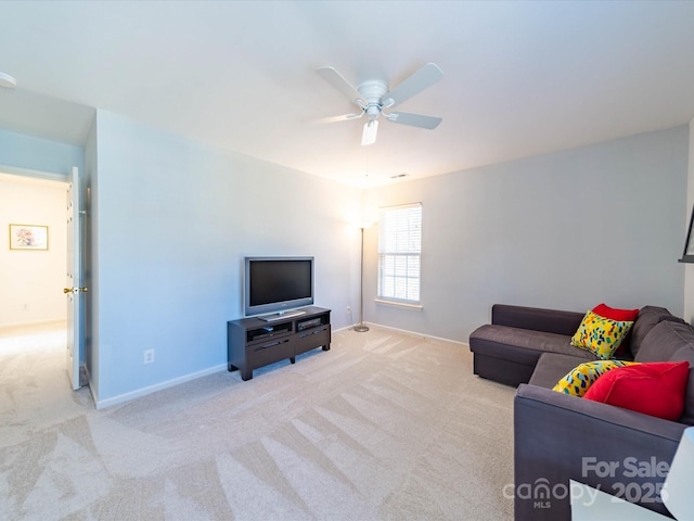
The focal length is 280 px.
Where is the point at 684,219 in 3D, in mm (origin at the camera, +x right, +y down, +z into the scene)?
(3182, -383, 2646)

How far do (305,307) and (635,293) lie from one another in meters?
3.74

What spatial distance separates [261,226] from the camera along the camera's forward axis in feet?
11.9

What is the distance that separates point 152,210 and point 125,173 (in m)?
0.37

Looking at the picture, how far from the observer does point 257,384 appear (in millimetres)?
2887

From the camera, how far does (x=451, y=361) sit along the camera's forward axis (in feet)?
11.4

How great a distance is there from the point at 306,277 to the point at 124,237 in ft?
6.72

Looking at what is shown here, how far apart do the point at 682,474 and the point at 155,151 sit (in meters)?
3.76

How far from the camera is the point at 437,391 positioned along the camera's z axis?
276 cm

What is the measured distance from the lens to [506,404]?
2.51 meters

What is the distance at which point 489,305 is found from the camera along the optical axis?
12.6 feet

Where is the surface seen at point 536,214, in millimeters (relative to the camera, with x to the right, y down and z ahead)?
(2327, -567, 3455)

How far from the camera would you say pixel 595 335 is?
2.53 m

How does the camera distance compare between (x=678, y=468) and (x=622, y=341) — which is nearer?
(x=678, y=468)

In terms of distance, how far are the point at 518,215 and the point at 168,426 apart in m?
4.26

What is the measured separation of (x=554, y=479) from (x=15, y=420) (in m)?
3.68

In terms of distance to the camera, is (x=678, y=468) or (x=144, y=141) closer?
(x=678, y=468)

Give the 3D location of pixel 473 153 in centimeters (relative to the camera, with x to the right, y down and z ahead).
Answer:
(150, -127, 333)

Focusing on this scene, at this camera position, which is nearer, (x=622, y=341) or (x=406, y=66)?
(x=406, y=66)

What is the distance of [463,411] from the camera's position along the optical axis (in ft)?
7.88

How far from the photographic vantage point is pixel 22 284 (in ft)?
16.3

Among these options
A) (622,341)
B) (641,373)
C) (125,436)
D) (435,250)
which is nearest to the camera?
(641,373)

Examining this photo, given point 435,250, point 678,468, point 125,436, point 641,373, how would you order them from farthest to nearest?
point 435,250, point 125,436, point 641,373, point 678,468
